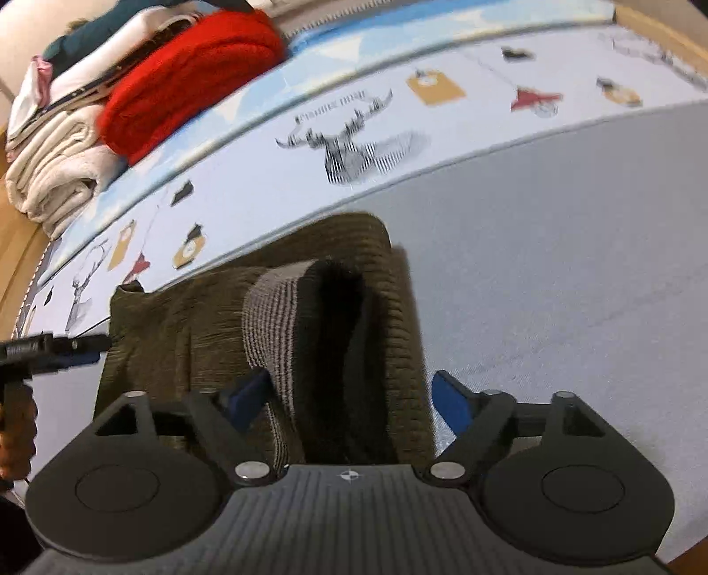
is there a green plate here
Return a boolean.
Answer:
false
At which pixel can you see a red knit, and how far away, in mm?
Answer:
(190, 75), 626 millimetres
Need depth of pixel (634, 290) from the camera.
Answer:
about 169 millimetres
